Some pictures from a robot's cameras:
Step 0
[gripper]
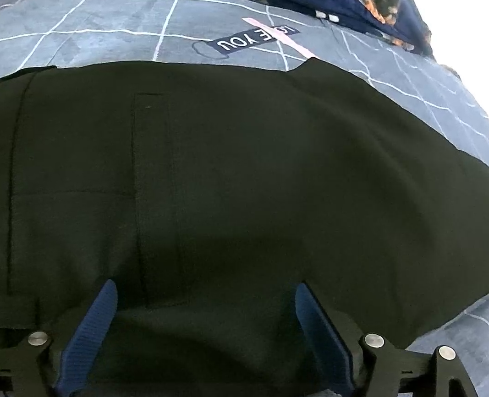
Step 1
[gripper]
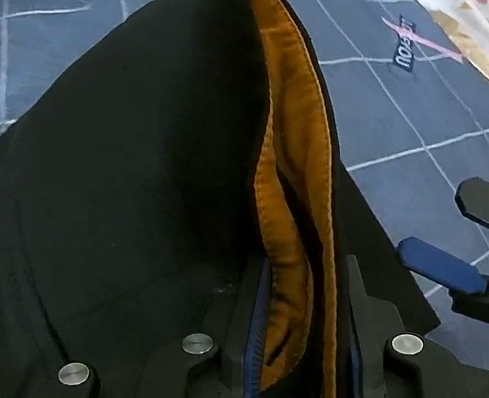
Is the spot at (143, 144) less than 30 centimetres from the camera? Yes
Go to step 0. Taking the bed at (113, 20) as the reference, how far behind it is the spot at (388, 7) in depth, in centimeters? Along the optical axis, the spot at (388, 7) is offset behind the bed at (113, 20) by 15.9 centimetres.
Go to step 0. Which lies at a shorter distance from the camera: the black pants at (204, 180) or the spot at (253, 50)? Of the two, the black pants at (204, 180) and the spot at (253, 50), the one nearest the camera is the black pants at (204, 180).
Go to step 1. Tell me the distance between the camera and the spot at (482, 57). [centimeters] By my estimate, the spot at (482, 57) is 65.4 centimetres from the camera.
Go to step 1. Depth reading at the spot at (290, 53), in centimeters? The camera sees the spot at (290, 53) at a depth of 11.3 centimetres.
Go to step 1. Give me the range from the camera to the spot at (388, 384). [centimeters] The distance between the lens and the spot at (388, 384) is 6.9 centimetres.
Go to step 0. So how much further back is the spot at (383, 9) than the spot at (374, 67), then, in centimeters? The spot at (383, 9) is more remote from the camera than the spot at (374, 67) by 5.4 centimetres.
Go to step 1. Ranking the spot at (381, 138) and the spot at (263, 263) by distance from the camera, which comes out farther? Of the two, the spot at (381, 138) and the spot at (263, 263), the farther is the spot at (381, 138).
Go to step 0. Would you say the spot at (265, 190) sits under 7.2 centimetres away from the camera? No
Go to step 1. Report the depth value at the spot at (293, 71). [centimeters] Looking through the camera, the spot at (293, 71) is about 11.3 centimetres away.
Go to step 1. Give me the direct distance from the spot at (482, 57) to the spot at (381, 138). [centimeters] The real-world distance between the spot at (482, 57) and the spot at (381, 138) is approximately 48.4 centimetres.
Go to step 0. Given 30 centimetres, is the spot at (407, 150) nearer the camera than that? Yes
